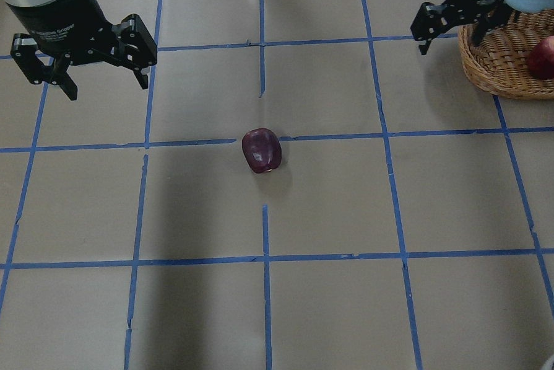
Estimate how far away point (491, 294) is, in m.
0.744
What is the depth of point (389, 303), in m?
0.743
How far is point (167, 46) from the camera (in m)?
0.993
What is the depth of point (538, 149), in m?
0.843
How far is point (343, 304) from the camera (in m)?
0.745
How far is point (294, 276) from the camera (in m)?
0.770
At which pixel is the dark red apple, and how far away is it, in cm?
(261, 147), 80.2 cm
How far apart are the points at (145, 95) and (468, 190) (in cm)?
68.3
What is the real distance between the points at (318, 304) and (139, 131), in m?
0.492
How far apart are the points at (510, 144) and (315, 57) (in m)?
0.429
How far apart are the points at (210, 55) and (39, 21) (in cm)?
59.4
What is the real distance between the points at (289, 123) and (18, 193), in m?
0.565
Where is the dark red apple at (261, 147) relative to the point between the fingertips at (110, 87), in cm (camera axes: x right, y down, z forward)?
19.7, 7.7, 25.0
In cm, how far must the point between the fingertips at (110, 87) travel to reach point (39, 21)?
16.0
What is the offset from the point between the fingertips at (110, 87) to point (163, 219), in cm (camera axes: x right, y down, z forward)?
1.0, 21.5, 27.5
